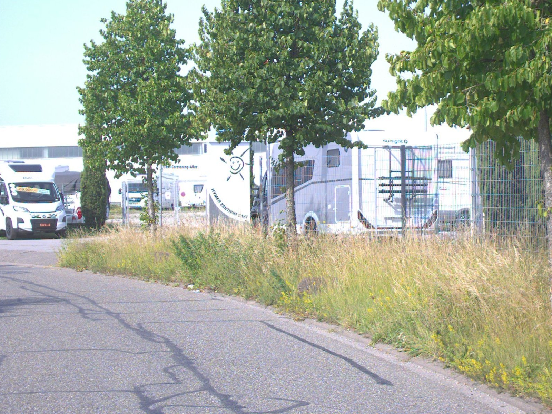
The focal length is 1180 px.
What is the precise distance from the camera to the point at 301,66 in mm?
17121

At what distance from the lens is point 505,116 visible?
10760 millimetres

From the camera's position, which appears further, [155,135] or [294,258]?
[155,135]

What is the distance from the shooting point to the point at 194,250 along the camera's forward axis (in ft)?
62.6

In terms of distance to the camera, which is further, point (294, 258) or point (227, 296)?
point (227, 296)

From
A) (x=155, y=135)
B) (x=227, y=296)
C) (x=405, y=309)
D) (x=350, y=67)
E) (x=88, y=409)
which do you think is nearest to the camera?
(x=88, y=409)

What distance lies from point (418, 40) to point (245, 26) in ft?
22.9

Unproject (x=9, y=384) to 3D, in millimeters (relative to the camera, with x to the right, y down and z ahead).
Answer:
(-2002, 1325, 8881)

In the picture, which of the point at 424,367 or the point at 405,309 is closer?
the point at 424,367

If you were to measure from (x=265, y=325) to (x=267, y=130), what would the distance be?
499cm

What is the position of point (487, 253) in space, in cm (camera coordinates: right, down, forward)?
(203, 44, 1136)

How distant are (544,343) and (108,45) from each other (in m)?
16.9

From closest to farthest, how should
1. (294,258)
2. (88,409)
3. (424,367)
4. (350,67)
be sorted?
1. (88,409)
2. (424,367)
3. (294,258)
4. (350,67)

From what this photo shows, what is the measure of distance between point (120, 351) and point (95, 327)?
6.28 feet

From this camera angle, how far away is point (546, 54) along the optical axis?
31.9ft

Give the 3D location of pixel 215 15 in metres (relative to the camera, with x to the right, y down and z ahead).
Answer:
(-0.89, -2.81, 17.45)

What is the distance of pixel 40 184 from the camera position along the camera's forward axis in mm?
42675

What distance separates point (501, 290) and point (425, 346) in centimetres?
82

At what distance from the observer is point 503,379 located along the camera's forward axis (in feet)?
27.9

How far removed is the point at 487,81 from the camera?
1047cm

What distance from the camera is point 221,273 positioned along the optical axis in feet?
58.4

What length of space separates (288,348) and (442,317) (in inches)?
59.7

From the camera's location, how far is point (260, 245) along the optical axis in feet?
56.1
